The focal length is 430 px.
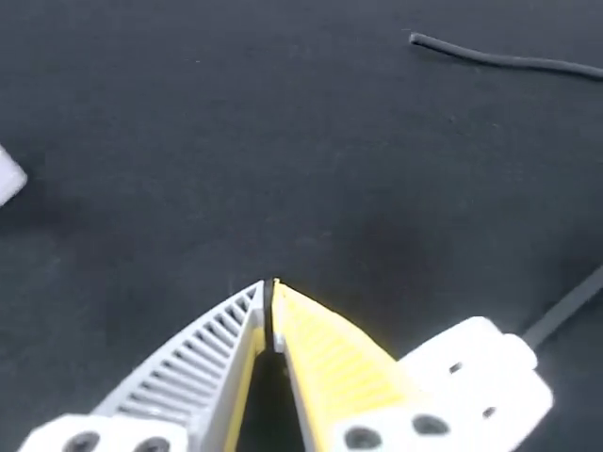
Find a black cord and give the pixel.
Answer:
[499, 59]

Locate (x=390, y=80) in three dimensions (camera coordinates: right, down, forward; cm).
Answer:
(4.7, -6.7, 20.4)

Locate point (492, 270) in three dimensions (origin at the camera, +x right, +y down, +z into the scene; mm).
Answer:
(71, 17, 151)

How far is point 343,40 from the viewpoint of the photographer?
8.61 inches

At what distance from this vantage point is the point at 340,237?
0.156m

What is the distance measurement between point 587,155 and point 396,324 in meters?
0.121

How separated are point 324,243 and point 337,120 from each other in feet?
0.208

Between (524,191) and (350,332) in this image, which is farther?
(524,191)

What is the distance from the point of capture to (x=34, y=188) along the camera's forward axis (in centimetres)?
15.9

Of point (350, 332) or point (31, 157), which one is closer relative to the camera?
point (350, 332)

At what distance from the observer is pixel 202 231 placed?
0.153m

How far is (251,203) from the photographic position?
162 mm

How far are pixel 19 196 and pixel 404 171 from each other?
14.7cm

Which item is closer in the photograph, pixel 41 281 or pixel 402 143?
pixel 41 281

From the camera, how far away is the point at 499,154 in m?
0.182

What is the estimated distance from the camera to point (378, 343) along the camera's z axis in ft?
0.438

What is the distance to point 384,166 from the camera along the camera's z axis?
0.577 feet

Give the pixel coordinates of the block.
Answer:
(471,371)

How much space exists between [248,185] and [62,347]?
3.24 inches
